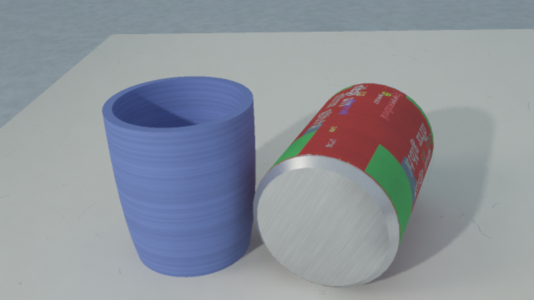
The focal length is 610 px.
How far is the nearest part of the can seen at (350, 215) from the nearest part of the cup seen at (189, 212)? about 0.3 inches
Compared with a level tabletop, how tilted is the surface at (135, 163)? about 89 deg
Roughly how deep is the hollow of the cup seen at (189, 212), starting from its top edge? about 3.3 inches
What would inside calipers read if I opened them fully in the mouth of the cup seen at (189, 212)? about 2.6 inches
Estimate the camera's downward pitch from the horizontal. about 26 deg
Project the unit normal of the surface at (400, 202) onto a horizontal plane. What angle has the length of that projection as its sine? about 70 deg
